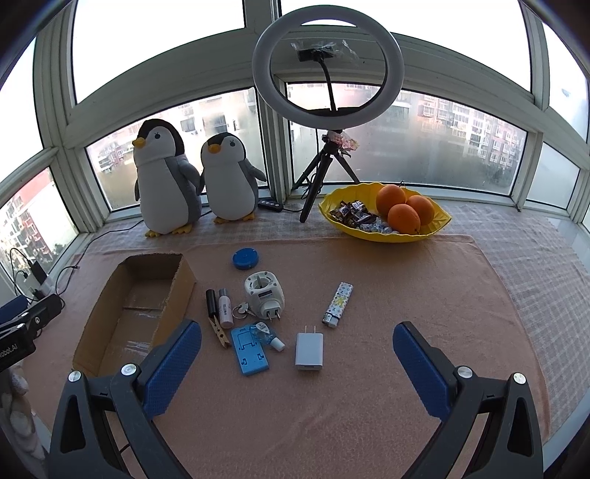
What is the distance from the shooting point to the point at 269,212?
563mm

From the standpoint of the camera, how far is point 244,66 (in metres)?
0.34

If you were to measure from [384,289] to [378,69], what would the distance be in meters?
0.45

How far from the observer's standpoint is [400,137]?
20.01 inches

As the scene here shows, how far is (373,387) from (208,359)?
230 millimetres

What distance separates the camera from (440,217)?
44.8 cm

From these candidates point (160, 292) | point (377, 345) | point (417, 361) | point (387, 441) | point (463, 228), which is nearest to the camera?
point (417, 361)

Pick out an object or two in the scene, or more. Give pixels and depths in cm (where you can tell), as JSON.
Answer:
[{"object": "blue phone stand", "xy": [249, 350], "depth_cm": 29.3}, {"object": "small dropper bottle", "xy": [267, 334], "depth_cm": 30.0}, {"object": "white tube", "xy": [225, 307], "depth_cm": 33.5}, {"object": "tripod", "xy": [328, 70]}, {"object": "blue round lid", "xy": [245, 258], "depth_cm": 42.1}, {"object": "yellow bowl", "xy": [435, 230], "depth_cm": 41.5}]

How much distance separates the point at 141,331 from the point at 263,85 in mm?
471

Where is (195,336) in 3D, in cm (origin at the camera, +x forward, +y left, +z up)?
(10.1, 5.0, -4.0)

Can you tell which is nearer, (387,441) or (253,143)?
(387,441)

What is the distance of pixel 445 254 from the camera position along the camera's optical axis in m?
0.41

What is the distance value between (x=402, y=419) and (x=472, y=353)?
0.509 ft

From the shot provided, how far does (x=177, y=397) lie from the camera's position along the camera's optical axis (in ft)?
0.79

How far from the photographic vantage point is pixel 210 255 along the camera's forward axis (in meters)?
0.45

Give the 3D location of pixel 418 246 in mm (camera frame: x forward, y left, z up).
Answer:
(430, -257, 19)

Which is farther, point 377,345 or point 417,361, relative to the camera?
point 377,345

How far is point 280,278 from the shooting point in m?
0.40
